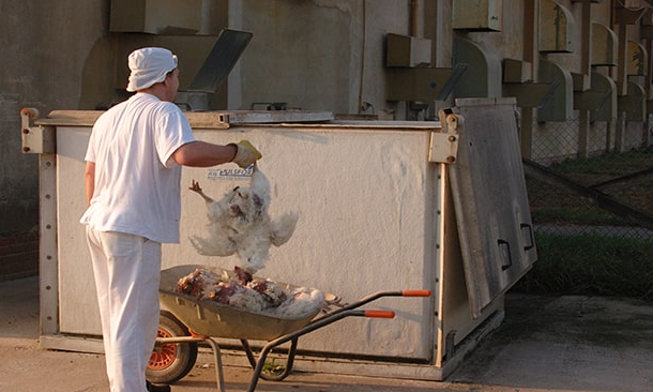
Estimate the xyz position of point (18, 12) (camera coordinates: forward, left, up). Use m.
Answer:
(8.83, 2.56, 1.53)

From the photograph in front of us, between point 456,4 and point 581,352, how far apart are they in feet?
40.9

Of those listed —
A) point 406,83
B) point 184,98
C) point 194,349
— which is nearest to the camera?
point 194,349

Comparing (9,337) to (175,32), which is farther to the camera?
(175,32)

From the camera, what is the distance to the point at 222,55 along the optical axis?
1028cm

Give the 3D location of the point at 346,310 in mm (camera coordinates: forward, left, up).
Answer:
(5592, -104, -599)

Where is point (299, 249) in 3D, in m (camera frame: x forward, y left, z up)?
(6.18, 0.16, -0.31)

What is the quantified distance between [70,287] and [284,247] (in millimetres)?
1387

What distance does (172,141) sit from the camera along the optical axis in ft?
16.6

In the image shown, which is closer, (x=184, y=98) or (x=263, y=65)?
(x=184, y=98)

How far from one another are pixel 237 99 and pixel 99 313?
562 centimetres

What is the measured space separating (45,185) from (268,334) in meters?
1.96

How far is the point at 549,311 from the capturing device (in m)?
8.45

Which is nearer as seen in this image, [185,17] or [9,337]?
[9,337]

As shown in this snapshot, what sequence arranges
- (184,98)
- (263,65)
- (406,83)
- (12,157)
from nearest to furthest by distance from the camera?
(12,157) → (184,98) → (263,65) → (406,83)

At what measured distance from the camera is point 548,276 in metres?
9.37

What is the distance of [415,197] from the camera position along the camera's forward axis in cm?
599

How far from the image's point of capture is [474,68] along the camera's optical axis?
1910 cm

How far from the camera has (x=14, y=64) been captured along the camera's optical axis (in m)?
8.84

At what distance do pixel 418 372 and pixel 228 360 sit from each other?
45.1 inches

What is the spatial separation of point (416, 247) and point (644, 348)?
2073 mm

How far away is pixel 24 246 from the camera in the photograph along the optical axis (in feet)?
30.2

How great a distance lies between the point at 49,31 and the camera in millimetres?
9163
